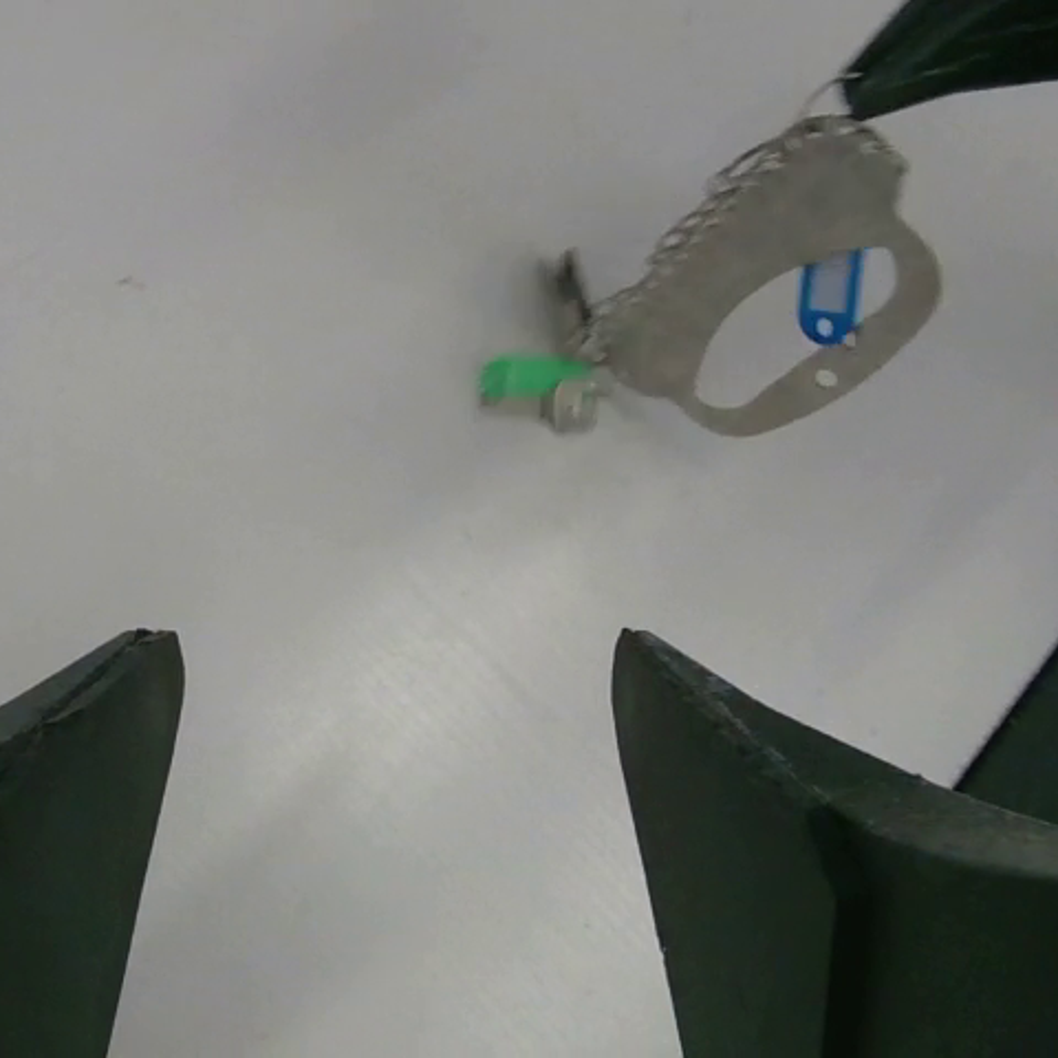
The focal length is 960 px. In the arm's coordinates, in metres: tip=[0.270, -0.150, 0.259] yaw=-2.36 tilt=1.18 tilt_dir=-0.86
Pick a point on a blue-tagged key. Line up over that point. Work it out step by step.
Blue-tagged key: at (832, 276)
Spot straight below the gripper: (299, 759)
Gap right in the image ≈ 0.171 m
Gap up in the image ≈ 0.155 m
Image right, in the arm's axes = (cos(yaw), sin(yaw)) = (cos(-2.36), sin(-2.36)) = (-0.710, -0.704)
Image up, in the arm's axes = (-sin(yaw), cos(yaw)) = (0.704, -0.710)
Move = gap right * image right + gap up * image up = 0.171 * (-0.710, -0.704) + 0.155 * (0.704, -0.710) = (-0.012, -0.230) m
Target = tip + move = (0.270, -0.150) + (-0.012, -0.230) = (0.258, -0.380) m
Distance to move = sqrt((-0.012)^2 + (-0.230)^2) = 0.230 m
Lined up before the move (within 0.02 m)? 0.230 >= 0.02, so no
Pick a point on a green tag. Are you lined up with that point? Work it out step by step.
Green tag: at (521, 375)
Spot straight below the gripper: (299, 759)
Gap right in the image ≈ 0.091 m
Gap up in the image ≈ 0.164 m
Image right, in the arm's axes = (cos(yaw), sin(yaw)) = (cos(-2.36), sin(-2.36)) = (-0.710, -0.704)
Image up, in the arm's axes = (-sin(yaw), cos(yaw)) = (0.704, -0.710)
Move = gap right * image right + gap up * image up = 0.091 * (-0.710, -0.704) + 0.164 * (0.704, -0.710) = (0.051, -0.181) m
Target = tip + move = (0.270, -0.150) + (0.051, -0.181) = (0.321, -0.331) m
Distance to move = sqrt(0.051^2 + (-0.181)^2) = 0.188 m
Lined up (within 0.02 m)? 0.188 >= 0.02, so no
